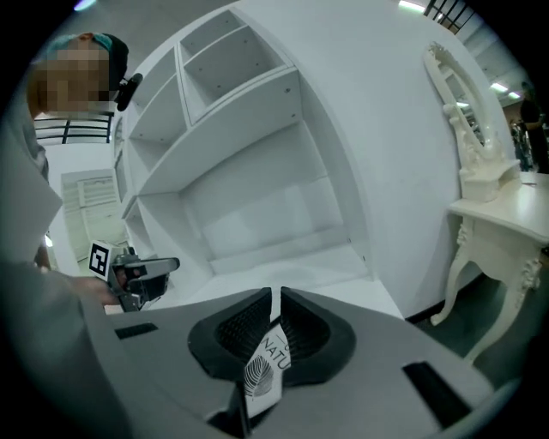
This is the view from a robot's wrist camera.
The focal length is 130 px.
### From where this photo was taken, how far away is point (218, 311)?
around 63 mm

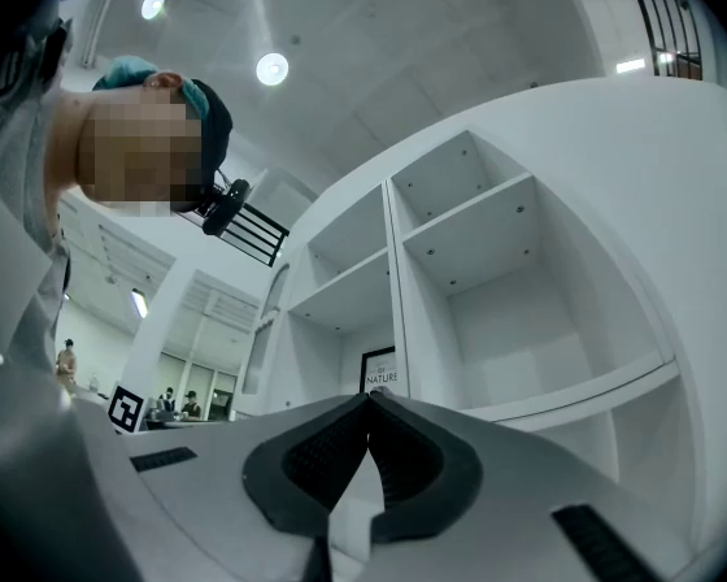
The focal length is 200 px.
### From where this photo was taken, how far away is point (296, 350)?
around 566 mm

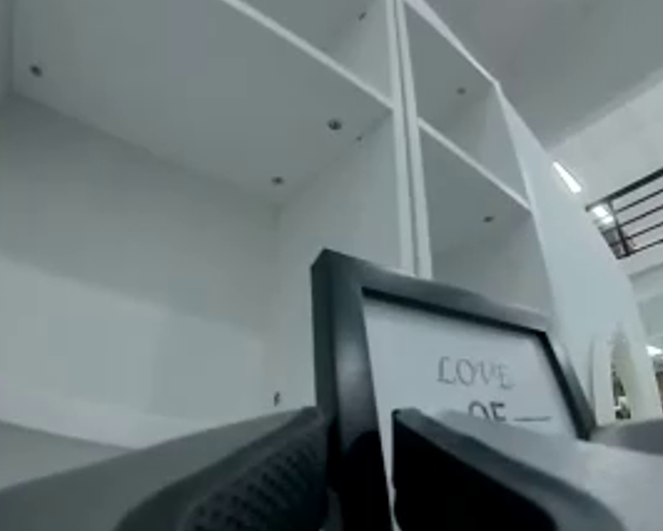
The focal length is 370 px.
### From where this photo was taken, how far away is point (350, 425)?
around 111 mm

